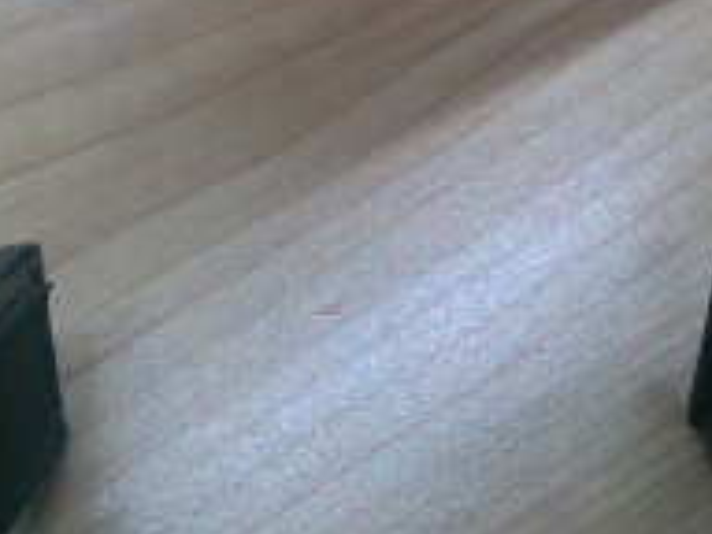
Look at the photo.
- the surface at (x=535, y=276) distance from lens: 0.115 m
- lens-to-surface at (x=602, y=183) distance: 0.123 m
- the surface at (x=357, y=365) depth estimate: 0.108 m
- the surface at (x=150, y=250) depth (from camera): 0.114 m
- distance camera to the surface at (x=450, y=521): 0.099 m
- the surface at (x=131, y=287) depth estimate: 0.111 m
